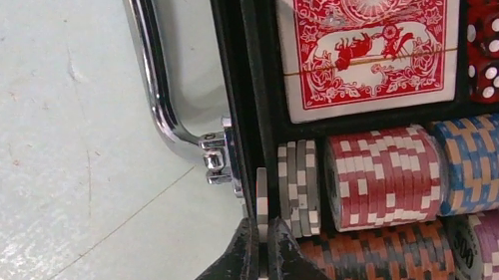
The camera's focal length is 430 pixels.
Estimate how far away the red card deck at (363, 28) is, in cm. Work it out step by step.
True size ≈ 6.5 cm
Edge pixels: (279, 28), (457, 28)
Apparent size = 457 - 279 = 178 px
Depth = focal length × true size / apparent size = 430 × 6.5 / 178 = 15.7 cm
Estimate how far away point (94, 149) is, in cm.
19.5
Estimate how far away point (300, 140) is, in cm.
16.9
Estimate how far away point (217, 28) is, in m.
0.140
